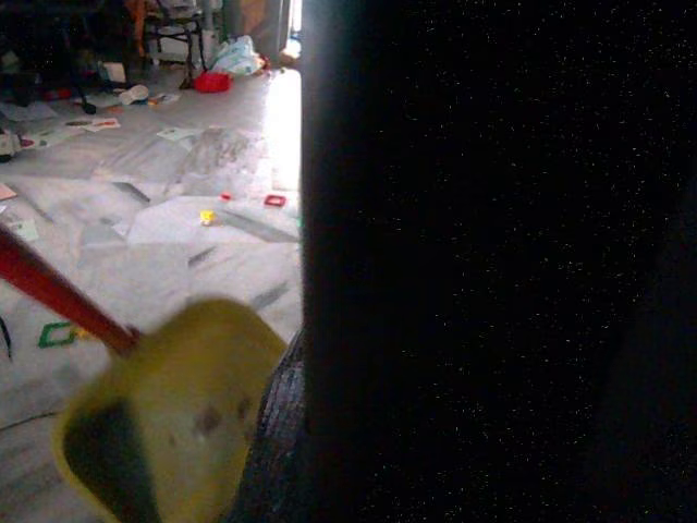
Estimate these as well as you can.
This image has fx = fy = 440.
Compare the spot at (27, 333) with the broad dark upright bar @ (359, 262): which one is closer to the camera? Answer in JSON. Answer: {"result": "broad dark upright bar @ (359, 262)"}
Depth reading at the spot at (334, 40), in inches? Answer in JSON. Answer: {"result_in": 1.9}
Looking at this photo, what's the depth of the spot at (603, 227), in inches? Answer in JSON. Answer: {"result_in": 2.2}
